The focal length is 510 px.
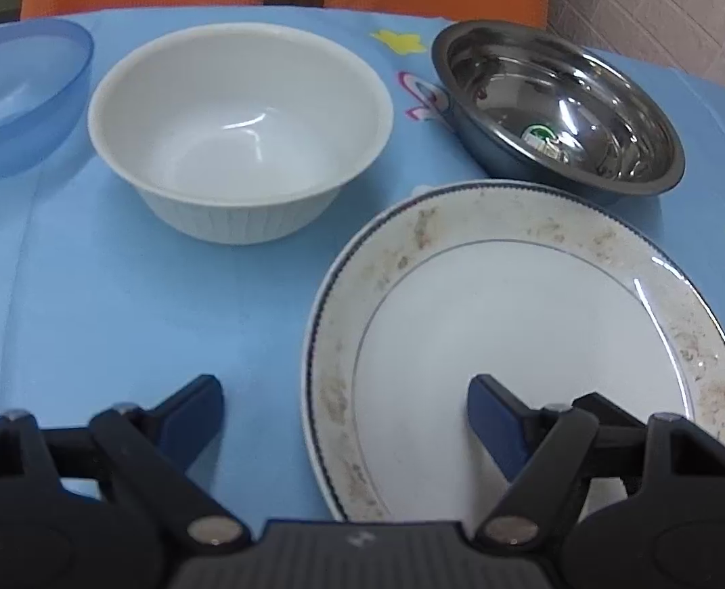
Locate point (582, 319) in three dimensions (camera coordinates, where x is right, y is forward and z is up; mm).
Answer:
(91, 196, -11)

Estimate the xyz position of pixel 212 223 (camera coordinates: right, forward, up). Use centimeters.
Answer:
(-5.0, 16.0, 2.3)

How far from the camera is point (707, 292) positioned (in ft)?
0.753

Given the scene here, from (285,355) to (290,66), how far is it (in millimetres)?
127

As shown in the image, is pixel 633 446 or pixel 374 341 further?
pixel 374 341

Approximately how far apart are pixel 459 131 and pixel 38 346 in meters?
0.207

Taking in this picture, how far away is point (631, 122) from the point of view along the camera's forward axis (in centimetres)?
24.4

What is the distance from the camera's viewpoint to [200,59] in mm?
197

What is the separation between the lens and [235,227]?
162mm

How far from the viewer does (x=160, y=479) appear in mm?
73

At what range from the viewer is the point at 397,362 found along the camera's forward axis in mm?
170

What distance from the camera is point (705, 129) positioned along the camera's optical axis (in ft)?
1.110

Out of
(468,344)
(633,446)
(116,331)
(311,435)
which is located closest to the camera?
(633,446)

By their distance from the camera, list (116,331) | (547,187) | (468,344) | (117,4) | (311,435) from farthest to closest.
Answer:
(117,4) > (547,187) > (468,344) > (116,331) > (311,435)

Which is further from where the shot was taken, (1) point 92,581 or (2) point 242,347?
(2) point 242,347

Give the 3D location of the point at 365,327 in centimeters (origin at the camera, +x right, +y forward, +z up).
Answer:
(0.1, 16.8, -1.1)

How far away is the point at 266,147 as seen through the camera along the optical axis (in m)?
0.220

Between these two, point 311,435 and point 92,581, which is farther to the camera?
point 311,435

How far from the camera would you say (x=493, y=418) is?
130 mm

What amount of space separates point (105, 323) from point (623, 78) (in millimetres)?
298

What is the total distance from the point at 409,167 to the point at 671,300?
0.443 ft

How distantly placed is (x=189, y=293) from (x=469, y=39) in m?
0.198

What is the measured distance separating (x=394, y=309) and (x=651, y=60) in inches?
29.80
